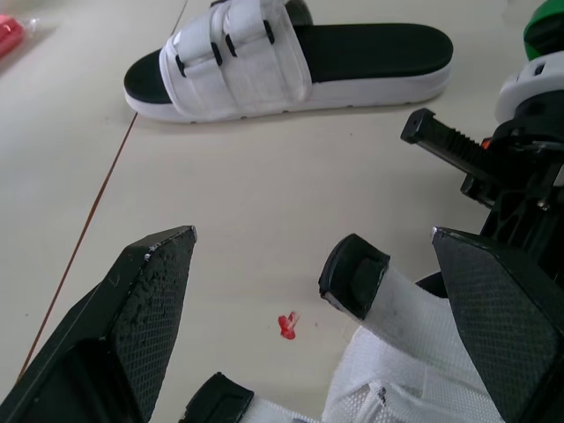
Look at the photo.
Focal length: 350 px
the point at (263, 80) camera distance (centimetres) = 25.1
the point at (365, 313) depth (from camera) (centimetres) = 11.7
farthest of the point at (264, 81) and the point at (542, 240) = point at (264, 81)
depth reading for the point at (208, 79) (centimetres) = 25.0
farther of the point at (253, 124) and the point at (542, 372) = point at (253, 124)
